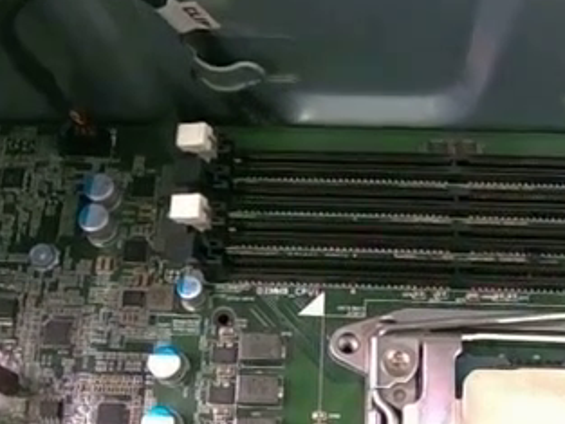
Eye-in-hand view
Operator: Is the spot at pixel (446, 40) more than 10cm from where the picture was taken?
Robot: yes
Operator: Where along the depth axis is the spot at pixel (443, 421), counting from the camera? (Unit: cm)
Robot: 16.4cm
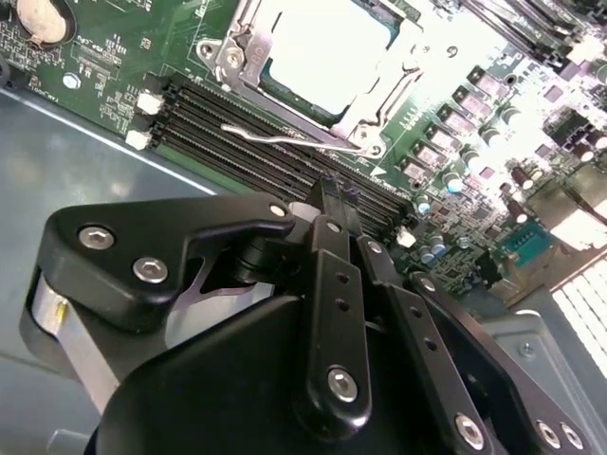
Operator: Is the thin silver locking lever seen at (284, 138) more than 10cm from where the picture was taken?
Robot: yes
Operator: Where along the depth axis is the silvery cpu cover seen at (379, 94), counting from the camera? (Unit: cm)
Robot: 17.2cm
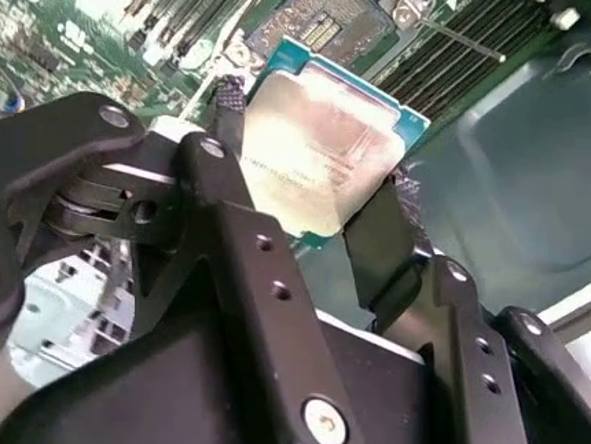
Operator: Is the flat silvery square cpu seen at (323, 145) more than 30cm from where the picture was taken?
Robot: no
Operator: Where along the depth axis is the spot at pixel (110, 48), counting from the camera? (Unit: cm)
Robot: 27.9cm
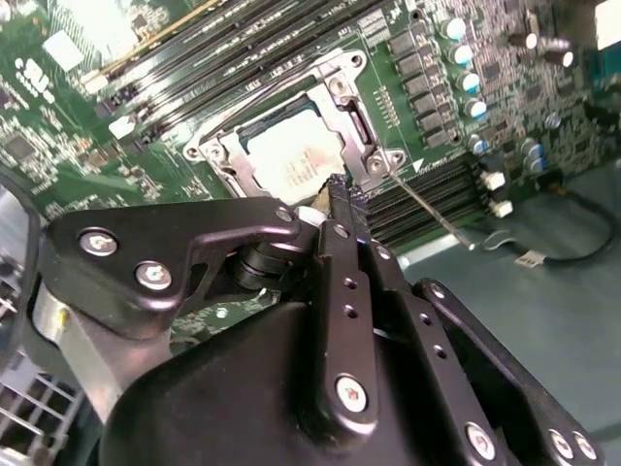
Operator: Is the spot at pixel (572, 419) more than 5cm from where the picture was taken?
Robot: yes
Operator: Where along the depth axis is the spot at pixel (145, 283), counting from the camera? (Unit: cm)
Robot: 6.8cm
